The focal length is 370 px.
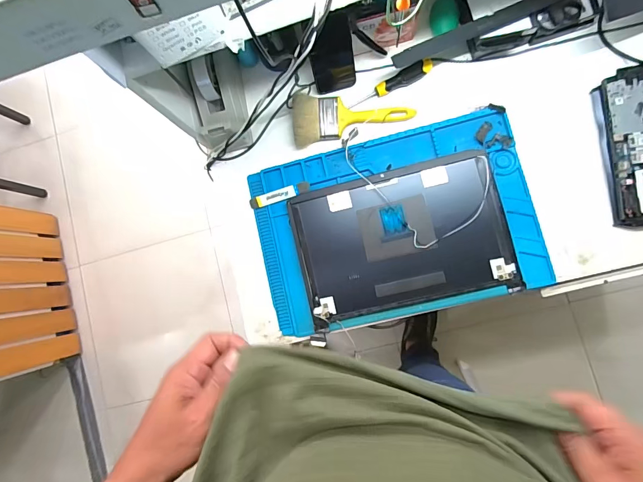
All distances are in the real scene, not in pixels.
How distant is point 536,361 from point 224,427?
1.305 meters

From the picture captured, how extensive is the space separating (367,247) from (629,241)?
16.72 inches

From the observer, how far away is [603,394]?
1.284 meters

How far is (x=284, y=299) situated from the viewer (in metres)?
0.681

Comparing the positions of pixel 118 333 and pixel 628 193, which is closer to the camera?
pixel 628 193

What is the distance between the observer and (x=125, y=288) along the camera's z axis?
1.592 m

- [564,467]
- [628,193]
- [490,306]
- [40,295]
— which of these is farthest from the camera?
[40,295]

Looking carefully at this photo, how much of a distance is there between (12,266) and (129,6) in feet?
5.196

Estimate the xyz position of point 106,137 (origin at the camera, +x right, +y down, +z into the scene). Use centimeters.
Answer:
(-96.4, -46.7, 162.1)

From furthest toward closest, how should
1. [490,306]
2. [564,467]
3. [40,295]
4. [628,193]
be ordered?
[40,295] → [490,306] → [628,193] → [564,467]

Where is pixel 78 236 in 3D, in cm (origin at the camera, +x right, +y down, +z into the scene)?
(-105.3, -2.0, 156.5)

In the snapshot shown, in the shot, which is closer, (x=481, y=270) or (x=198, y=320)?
(x=481, y=270)

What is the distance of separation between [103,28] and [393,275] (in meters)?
0.535

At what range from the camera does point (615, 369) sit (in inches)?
51.39

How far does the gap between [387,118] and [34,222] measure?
1517 mm

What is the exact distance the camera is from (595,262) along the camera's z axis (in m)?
0.629

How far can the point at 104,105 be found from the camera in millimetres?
1601

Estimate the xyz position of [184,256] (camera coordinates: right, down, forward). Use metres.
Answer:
(-0.623, 0.068, 1.659)

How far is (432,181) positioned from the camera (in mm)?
655

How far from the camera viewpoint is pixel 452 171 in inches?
25.75

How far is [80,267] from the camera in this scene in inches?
61.18

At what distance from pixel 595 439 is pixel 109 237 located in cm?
174.6

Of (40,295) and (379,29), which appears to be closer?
(379,29)
